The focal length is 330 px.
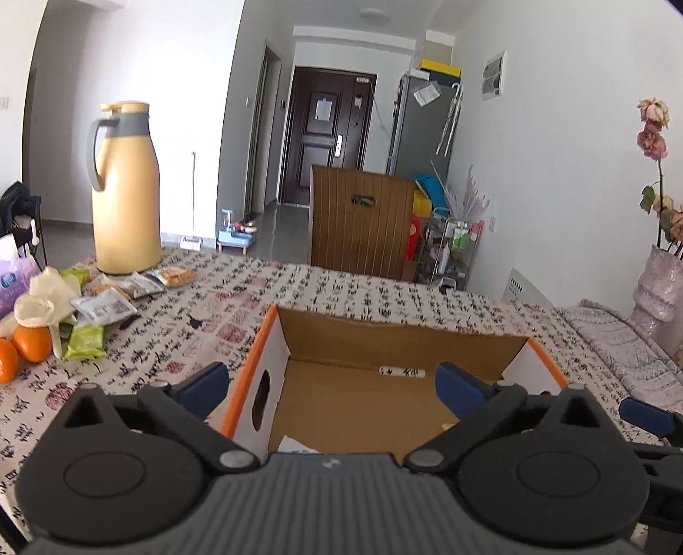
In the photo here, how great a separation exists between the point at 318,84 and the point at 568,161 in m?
3.981

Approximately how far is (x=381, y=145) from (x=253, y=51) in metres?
2.356

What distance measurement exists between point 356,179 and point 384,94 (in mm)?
3723

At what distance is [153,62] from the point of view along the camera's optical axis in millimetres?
2048

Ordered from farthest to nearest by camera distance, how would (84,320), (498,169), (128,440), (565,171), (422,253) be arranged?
(422,253) > (498,169) > (565,171) > (84,320) > (128,440)

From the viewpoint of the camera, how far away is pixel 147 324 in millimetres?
382

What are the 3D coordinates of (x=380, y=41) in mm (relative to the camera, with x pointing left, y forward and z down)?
(-541, 3503, -3160)

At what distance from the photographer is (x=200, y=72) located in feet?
6.958

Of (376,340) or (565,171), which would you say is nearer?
(376,340)

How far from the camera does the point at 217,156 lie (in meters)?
2.417

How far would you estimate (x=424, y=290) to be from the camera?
0.633 meters

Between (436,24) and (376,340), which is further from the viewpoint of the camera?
(436,24)

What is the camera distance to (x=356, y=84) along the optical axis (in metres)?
4.049

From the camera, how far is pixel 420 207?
2.546 meters

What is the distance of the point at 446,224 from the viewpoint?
75.95 inches

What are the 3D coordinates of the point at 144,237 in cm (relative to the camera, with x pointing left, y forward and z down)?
(35.4, 50.7, -7.3)

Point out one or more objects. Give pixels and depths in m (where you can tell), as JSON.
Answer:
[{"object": "tissue pack", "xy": [10, 282]}, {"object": "pale glove", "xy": [43, 298]}, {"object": "packet", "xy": [297, 446]}, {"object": "tall yellow thermos flask", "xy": [123, 189], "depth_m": 0.447}, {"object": "open cardboard box", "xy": [399, 333], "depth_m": 0.362}]

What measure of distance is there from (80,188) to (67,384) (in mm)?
3473
